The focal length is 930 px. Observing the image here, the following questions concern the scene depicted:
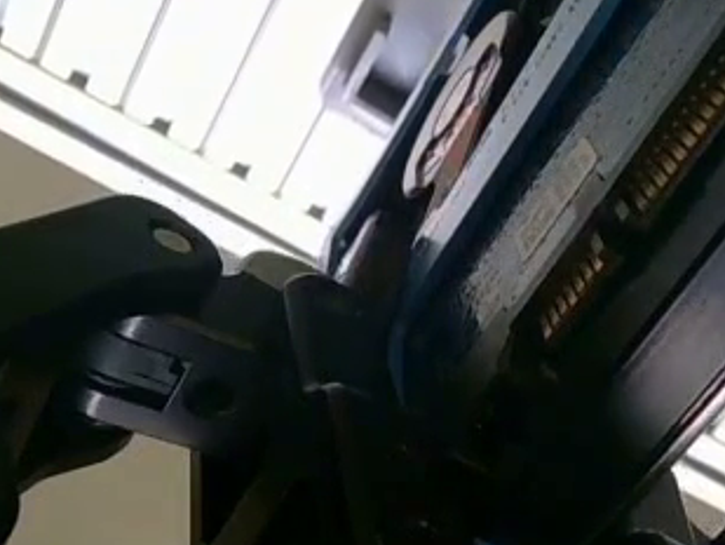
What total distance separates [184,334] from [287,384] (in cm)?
1.3

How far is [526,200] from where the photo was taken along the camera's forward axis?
4.93 inches

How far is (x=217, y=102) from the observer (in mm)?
436

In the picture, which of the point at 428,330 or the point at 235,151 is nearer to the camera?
the point at 428,330

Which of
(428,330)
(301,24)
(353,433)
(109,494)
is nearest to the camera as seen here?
(353,433)

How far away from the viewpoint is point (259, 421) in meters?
0.116

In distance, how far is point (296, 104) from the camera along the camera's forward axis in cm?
43.2

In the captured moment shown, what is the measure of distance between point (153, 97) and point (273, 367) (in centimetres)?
34.7

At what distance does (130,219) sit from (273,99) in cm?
32.6

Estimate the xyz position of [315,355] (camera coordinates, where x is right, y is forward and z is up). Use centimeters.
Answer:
(-0.6, 11.2, -1.0)

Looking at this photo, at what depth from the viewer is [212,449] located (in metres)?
0.115

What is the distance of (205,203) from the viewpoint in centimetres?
45.5

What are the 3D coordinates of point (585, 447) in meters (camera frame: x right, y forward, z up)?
(0.026, 0.108, -0.021)

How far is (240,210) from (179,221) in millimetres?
335

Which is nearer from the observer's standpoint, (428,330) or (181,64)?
(428,330)

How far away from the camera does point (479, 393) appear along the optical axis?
113 millimetres

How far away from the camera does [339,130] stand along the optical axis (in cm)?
43.7

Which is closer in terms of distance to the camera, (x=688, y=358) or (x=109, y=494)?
(x=688, y=358)

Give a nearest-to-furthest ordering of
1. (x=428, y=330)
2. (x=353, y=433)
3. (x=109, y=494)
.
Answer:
(x=353, y=433)
(x=428, y=330)
(x=109, y=494)

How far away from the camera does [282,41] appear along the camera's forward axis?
0.421 m

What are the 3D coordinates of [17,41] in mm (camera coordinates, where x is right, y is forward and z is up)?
(-153, 433, 102)

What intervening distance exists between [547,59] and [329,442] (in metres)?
0.069

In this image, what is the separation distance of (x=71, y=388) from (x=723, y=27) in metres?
0.082
